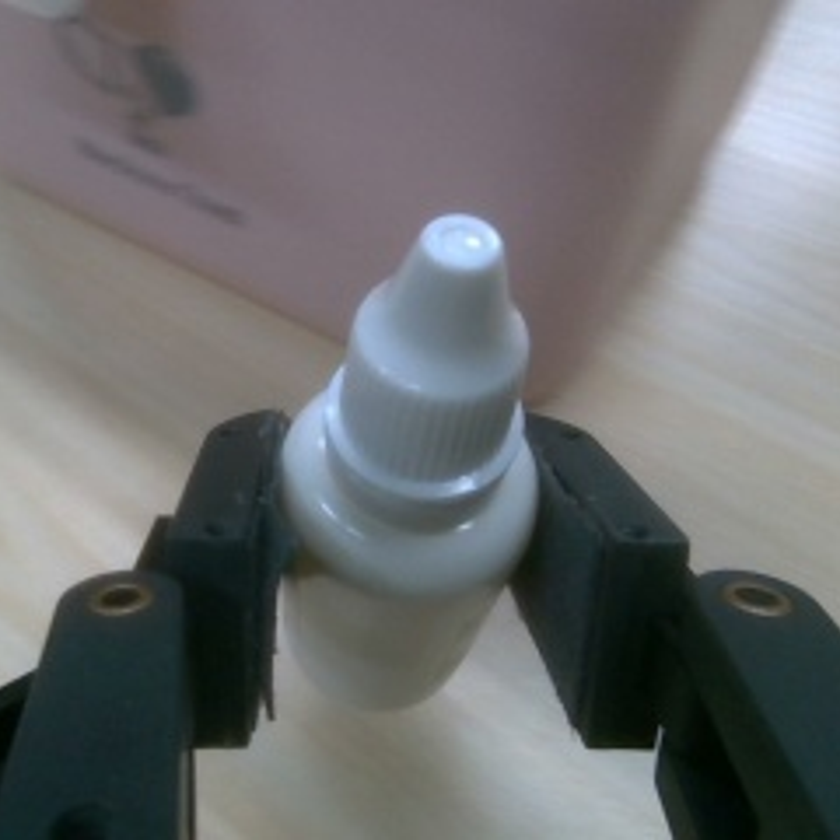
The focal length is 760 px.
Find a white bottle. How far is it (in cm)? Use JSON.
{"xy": [407, 460], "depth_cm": 7.3}
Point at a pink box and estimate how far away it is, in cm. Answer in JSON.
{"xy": [264, 131], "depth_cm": 15.1}
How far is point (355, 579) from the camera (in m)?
0.081
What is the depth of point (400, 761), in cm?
14.5
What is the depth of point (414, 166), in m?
0.135
